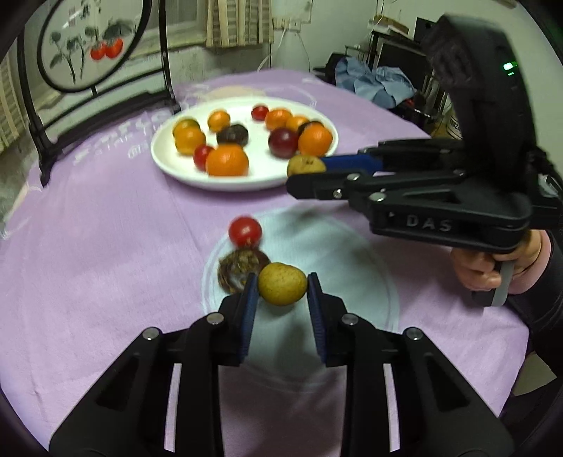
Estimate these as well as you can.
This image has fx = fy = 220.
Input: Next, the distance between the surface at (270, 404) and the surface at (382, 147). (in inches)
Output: That's roughly 7.9 in.
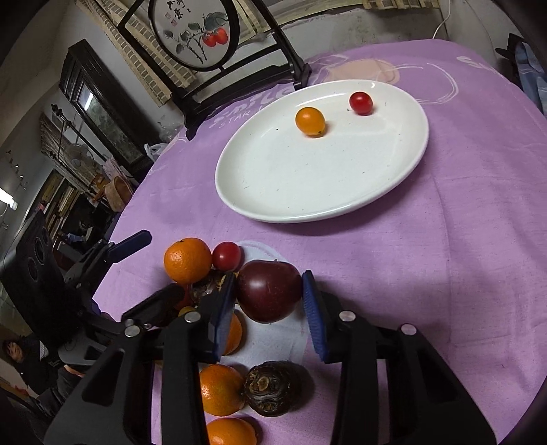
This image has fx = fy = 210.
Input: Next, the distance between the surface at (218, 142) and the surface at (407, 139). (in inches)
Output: That's roughly 13.3 in.
